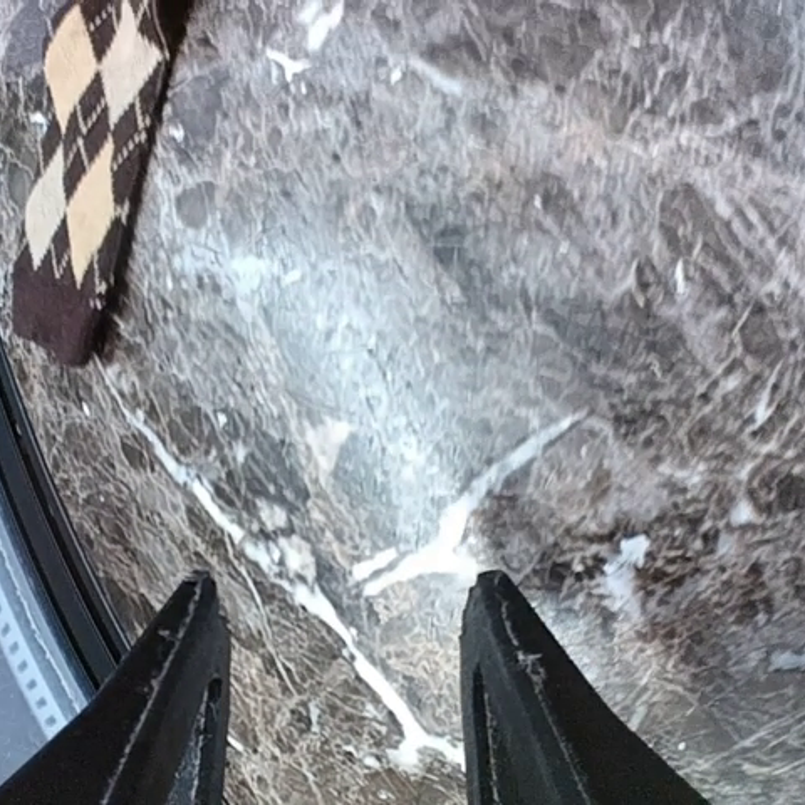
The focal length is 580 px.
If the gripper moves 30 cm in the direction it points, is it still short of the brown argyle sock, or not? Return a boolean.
False
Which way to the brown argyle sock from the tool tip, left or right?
Left
